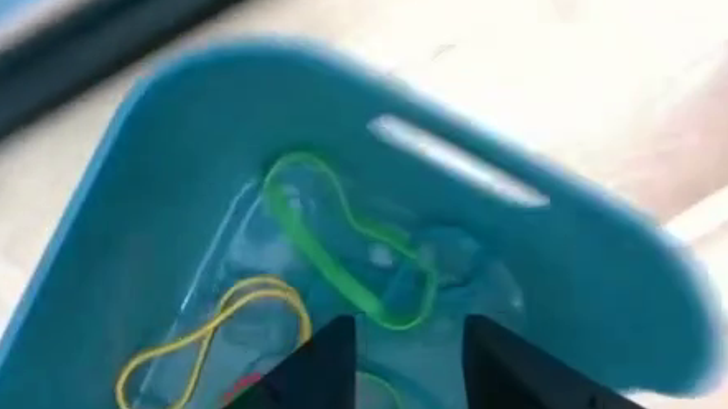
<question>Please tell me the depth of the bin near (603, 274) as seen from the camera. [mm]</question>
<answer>141</answer>
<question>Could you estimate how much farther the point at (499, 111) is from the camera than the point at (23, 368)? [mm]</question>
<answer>81</answer>
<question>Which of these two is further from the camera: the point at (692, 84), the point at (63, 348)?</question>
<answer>point at (692, 84)</answer>
